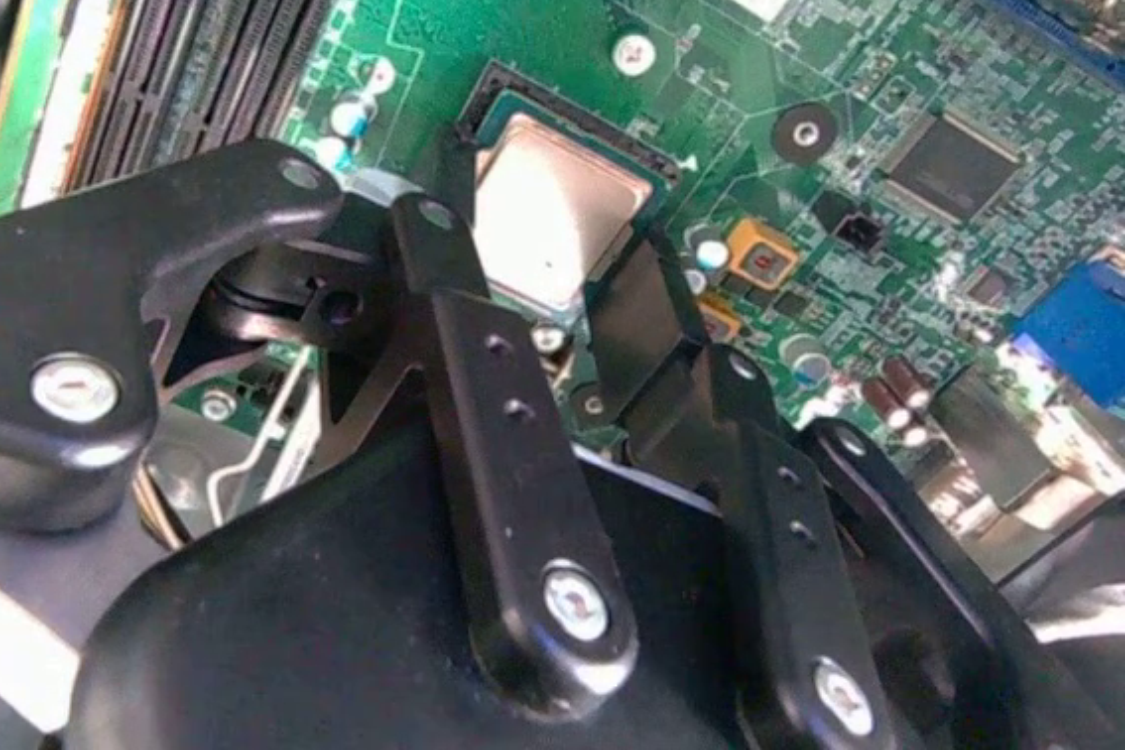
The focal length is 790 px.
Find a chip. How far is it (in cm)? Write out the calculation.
Position in the image: (951, 169)
Endpoints: (926, 209), (975, 130)
Span in pixels = sqrt((975 - 926)^2 + (209 - 130)^2) = 93 px
Actual span: about 1.7 cm
Distance from the camera = focal length * actual span / span in pixels = 790 * 1.7 / 93 = 14.4 cm
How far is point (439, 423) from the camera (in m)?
0.080
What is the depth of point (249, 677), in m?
0.053
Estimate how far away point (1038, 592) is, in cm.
13.3
